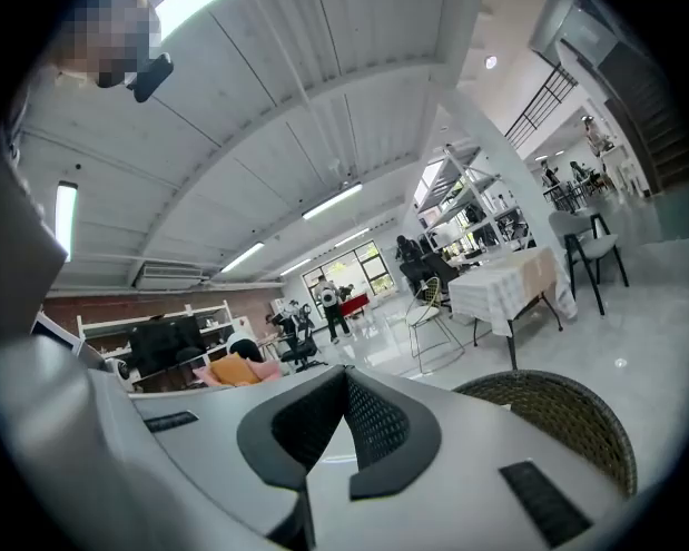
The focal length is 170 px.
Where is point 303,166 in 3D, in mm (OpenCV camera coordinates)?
(-611, -1615, 2210)

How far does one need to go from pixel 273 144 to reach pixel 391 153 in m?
2.08

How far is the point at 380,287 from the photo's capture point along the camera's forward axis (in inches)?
199.47

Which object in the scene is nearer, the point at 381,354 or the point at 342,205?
the point at 381,354

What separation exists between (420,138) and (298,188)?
7.660 ft

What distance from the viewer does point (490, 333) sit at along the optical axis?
1.24 meters

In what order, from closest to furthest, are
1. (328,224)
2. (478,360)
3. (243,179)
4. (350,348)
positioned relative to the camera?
(478,360) → (243,179) → (350,348) → (328,224)

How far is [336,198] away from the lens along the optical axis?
276.8 centimetres

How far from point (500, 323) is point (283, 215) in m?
3.52

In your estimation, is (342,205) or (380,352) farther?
(342,205)

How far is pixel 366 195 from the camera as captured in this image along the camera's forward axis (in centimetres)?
376.7

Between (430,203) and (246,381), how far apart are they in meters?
3.98

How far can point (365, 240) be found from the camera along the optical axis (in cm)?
523.0

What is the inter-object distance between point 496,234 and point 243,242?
4.19 meters

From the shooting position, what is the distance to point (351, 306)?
13.423 ft

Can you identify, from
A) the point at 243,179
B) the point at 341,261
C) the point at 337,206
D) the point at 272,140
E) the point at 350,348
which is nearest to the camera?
the point at 272,140

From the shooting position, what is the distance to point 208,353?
8.020ft

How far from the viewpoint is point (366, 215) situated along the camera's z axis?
15.317ft

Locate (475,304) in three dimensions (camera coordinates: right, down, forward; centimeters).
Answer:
(86.2, 18.7, 92.6)

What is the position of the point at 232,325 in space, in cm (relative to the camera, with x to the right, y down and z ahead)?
(-251.7, 110.8, 327.2)

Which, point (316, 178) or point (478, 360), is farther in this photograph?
point (316, 178)

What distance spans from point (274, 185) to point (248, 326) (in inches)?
128.75

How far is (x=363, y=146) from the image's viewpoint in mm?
2270
